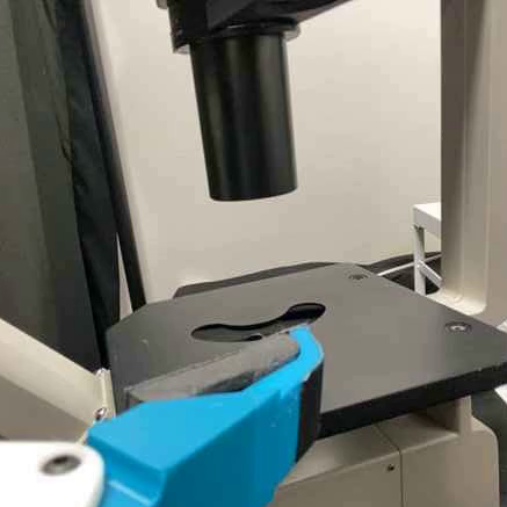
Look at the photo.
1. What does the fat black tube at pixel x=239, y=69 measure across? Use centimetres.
~4.2 centimetres
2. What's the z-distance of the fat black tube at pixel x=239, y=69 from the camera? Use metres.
~0.233 metres
